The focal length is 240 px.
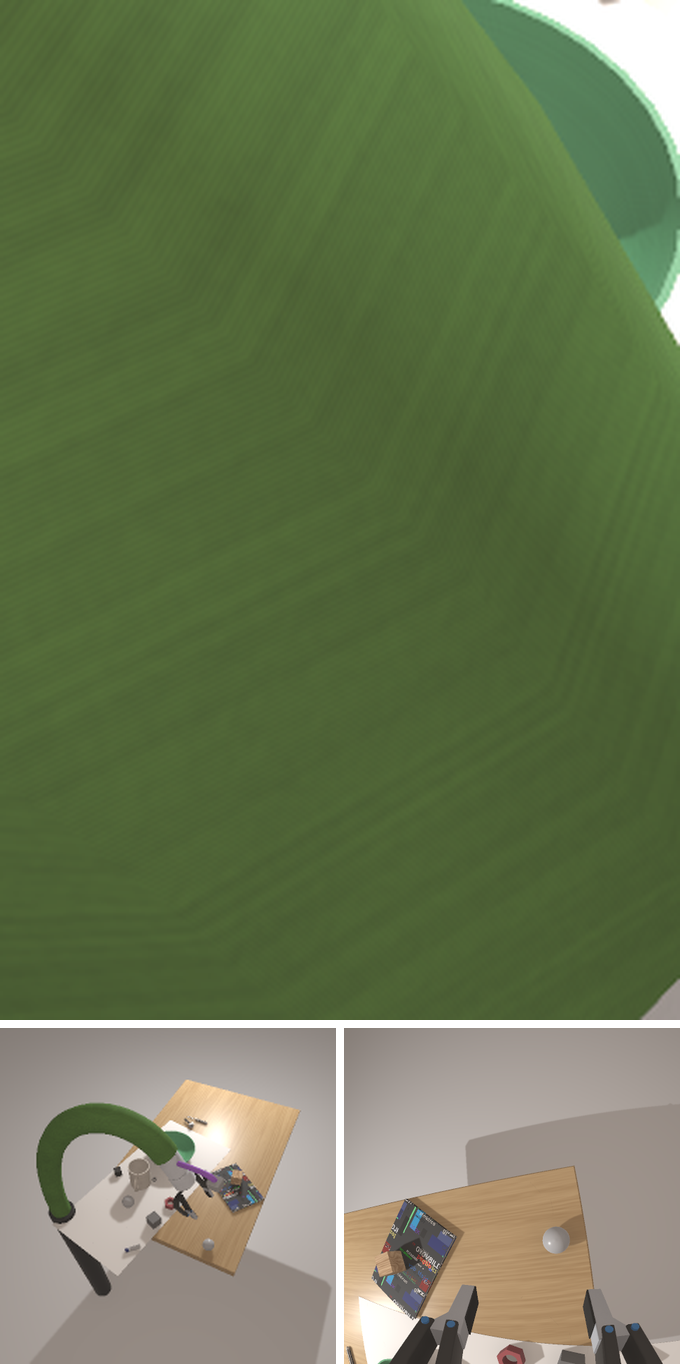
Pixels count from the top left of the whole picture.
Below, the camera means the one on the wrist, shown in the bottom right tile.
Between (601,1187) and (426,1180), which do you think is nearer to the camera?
(601,1187)

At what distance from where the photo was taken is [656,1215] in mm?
951

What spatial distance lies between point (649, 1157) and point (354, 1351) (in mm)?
1357

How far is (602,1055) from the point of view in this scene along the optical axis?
115.2cm

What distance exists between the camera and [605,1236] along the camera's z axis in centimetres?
100.2

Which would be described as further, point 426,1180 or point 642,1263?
point 426,1180

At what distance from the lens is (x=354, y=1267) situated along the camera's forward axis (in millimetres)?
440

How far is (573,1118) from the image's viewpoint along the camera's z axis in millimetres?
1134

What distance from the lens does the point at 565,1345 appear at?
1.003ft

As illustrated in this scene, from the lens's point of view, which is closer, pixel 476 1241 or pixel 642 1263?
pixel 476 1241

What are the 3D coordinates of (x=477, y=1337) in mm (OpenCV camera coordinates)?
(-62, 235, 344)

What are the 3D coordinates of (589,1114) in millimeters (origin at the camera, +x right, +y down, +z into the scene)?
(396, -422, 1114)

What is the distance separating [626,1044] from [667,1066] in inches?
11.26

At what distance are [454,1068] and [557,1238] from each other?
1.509 metres

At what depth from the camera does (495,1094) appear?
4.196 feet

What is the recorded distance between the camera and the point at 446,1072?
1422 mm

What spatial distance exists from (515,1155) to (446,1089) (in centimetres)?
69.4

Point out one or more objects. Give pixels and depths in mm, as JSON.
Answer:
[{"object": "screwdriver", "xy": [349, 1355], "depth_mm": 407}, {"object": "ball", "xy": [556, 1240], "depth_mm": 302}, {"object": "cube", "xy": [389, 1263], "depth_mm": 356}, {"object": "nut", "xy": [512, 1351], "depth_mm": 306}, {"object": "book", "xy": [417, 1255], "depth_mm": 385}]
